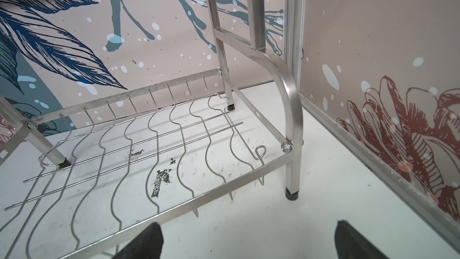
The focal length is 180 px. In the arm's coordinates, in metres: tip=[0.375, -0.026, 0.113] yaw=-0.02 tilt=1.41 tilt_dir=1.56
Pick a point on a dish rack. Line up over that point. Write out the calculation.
Dish rack: at (84, 174)
Spot straight below the gripper: below the image
Gap right in the image ≈ -0.270 m
Gap up in the image ≈ 0.144 m
Image right, in the arm's axes = (cos(yaw), sin(yaw)) = (cos(-0.02), sin(-0.02)) = (1.000, -0.020)
Image up, in the arm's axes = (-sin(yaw), cos(yaw)) = (0.020, 1.000)
Move = gap right · image right + gap up · image up = -0.270 · (1.000, -0.020) + 0.144 · (0.020, 1.000) = (-0.267, 0.149) m
New position = tip + move = (0.375, -0.026) + (-0.267, 0.149) = (0.108, 0.123) m
Distance to move = √((-0.267)² + 0.149²) = 0.306 m
Lined up already (within 0.02 m)? 0.306 ≥ 0.02, so no
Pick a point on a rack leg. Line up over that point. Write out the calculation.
Rack leg: at (229, 93)
Spot straight below the gripper: below the image
Gap right in the image ≈ -0.040 m
Gap up in the image ≈ 0.295 m
Image right, in the arm's axes = (cos(yaw), sin(yaw)) = (cos(-0.02), sin(-0.02)) = (1.000, -0.020)
Image up, in the arm's axes = (-sin(yaw), cos(yaw)) = (0.020, 1.000)
Move = gap right · image right + gap up · image up = -0.040 · (1.000, -0.020) + 0.295 · (0.020, 1.000) = (-0.034, 0.296) m
New position = tip + move = (0.375, -0.026) + (-0.034, 0.296) = (0.341, 0.270) m
Distance to move = √((-0.034)² + 0.296²) = 0.298 m
Lined up already (within 0.02 m)? 0.298 ≥ 0.02, so no
